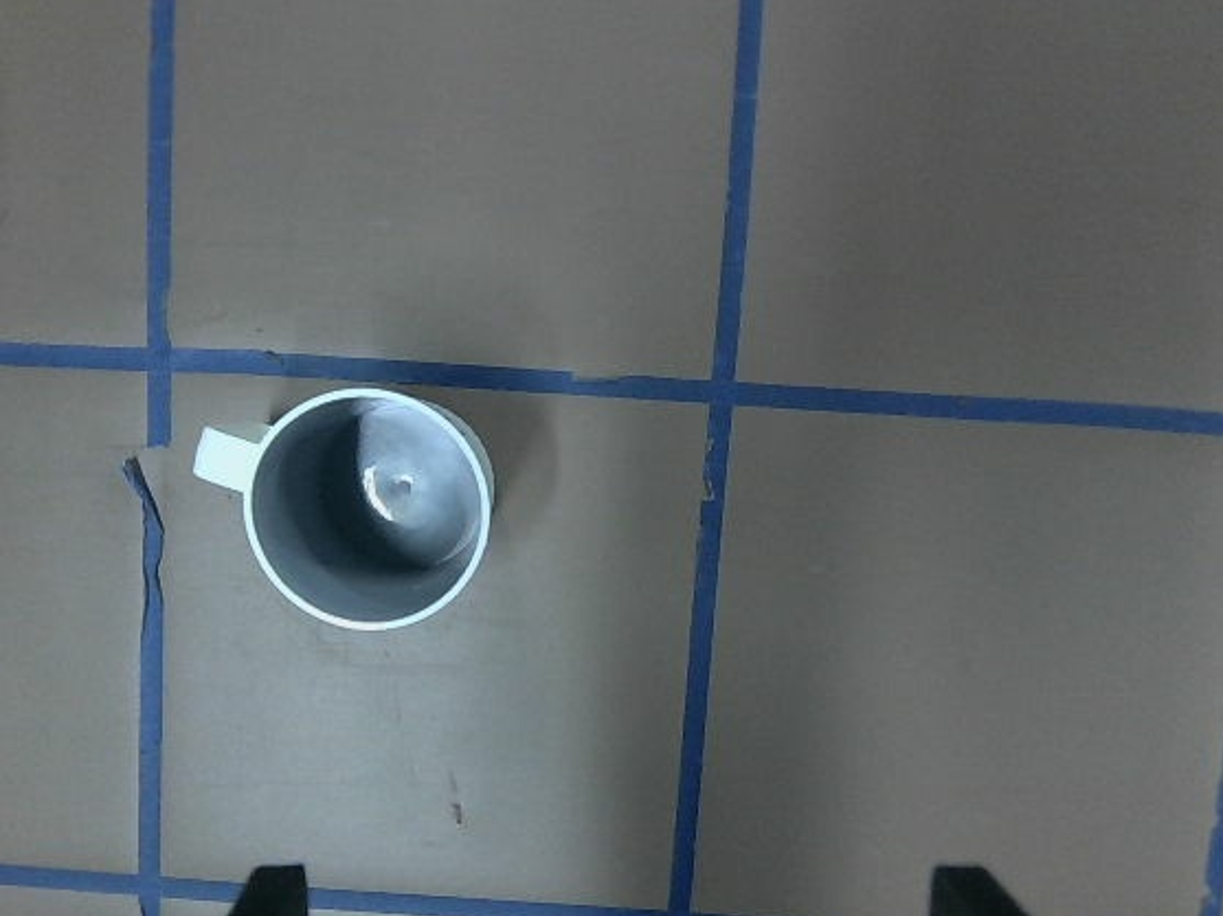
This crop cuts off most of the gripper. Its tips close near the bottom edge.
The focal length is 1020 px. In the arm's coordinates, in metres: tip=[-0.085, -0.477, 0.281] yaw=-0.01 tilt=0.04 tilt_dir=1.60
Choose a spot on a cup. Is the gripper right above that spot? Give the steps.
Cup: at (367, 486)
Where the gripper would land: (568, 609)
Offset right in the image ≈ -0.086 m
Offset up in the image ≈ 0.056 m
Image right, in the arm's axes = (cos(yaw), sin(yaw)) = (cos(-0.01), sin(-0.01)) = (1.000, -0.010)
Image up, in the arm's axes = (-sin(yaw), cos(yaw)) = (0.010, 1.000)
Move = offset right · image right + offset up · image up = -0.086 · (1.000, -0.010) + 0.056 · (0.010, 1.000) = (-0.085, 0.057) m
Target = tip + move = (-0.085, -0.477) + (-0.085, 0.057) = (-0.170, -0.420) m
Distance to move = √((-0.085)² + 0.057²) = 0.102 m
Lined up (within 0.02 m)? 0.102 ≥ 0.02, so no
